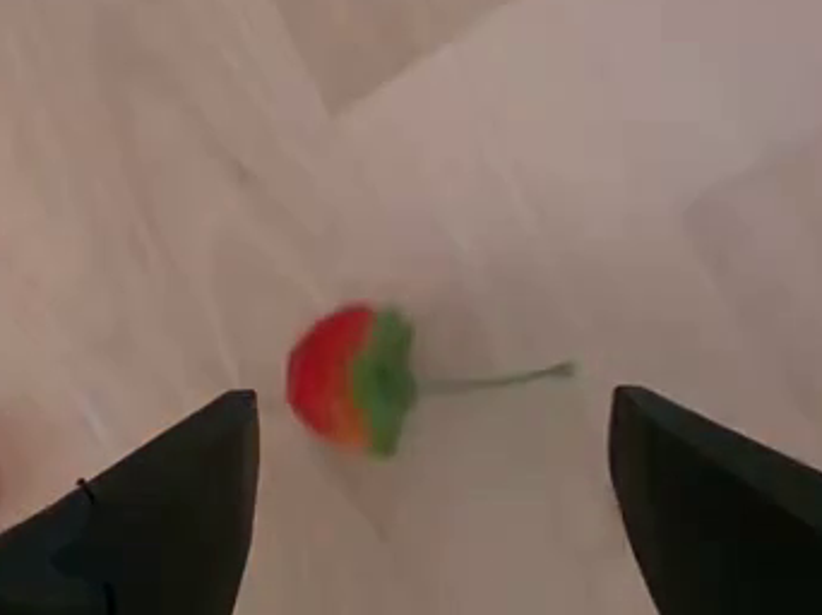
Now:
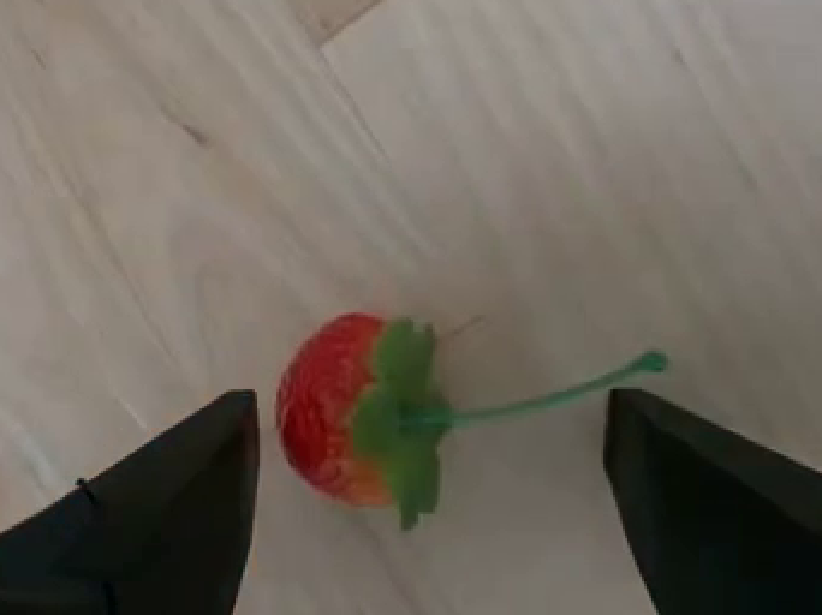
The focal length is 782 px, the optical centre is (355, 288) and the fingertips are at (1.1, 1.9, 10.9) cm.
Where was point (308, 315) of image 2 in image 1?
[317, 308]
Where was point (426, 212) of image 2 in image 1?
[409, 240]
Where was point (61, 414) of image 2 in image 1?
[115, 383]
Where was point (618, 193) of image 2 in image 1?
[547, 233]
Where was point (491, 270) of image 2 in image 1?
[457, 281]
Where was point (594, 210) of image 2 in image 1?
[531, 245]
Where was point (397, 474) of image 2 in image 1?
[379, 420]
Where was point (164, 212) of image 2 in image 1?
[210, 229]
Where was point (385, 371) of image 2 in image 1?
[374, 348]
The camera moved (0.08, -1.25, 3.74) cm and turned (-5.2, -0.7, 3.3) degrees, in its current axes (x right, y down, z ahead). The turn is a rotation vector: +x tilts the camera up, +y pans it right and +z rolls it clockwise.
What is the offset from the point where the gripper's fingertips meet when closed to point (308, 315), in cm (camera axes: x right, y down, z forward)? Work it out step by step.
Match in image 1: (317, 308)
Lens distortion: small
Corrected for the turn = (317, 308) rotated by (5.2, 0.7, -3.3) degrees = (326, 239)
Parallax in y = 239 − 315 = -76 px
Pixels from centre = 239 − 288 = -49 px
Depth = (focal length × move down − pixels from centre × move ahead) / parallax = (782 × (-1.25) − (-49) × 3.74) / (-76) = (-977.5 − (-183.26)) / (-76) = -794.24 / (-76) = 10.5 cm
Right of the camera = (x − centre x) × depth / focal length = (308 − 355) × 10.5 / 782 = -0.6 cm
Down from the camera = (y − centre y) × depth / focal length = (315 − 288) × 10.5 / 782 = 0.4 cm
Offset = (right, down, depth) − fingertips = (-0.6, 0.4, 10.5) − (1.1, 1.9, 10.9) = (-1.7, -1.5, -0.4) cm
Between the fingers? maybe
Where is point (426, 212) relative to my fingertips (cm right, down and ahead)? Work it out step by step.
Match in image 1: (409, 240)
Lens distortion: small
Corrected for the turn = (409, 240) rotated by (5.2, 0.7, -3.3) degrees = (414, 165)
Parallax in y = 165 − 212 = -47 px
Pixels from centre = 165 − 288 = -123 px
Depth = (focal length × move down − pixels from centre × move ahead) / parallax = (782 × (-1.25) − (-123) × 3.74) / (-47) = (-977.5 − (-460.02)) / (-47) = -517.48 / (-47) = 11.0 cm
Right of the camera = (x − centre x) × depth / focal length = (426 − 355) × 11.0 / 782 = 1.0 cm
Down from the camera = (y − centre y) × depth / focal length = (212 − 288) × 11.0 / 782 = -1.1 cm
Offset = (right, down, depth) − fingertips = (1.0, -1.1, 11.0) − (1.1, 1.9, 10.9) = (-0.1, -3.0, 0.1) cm
Between the fingers? no
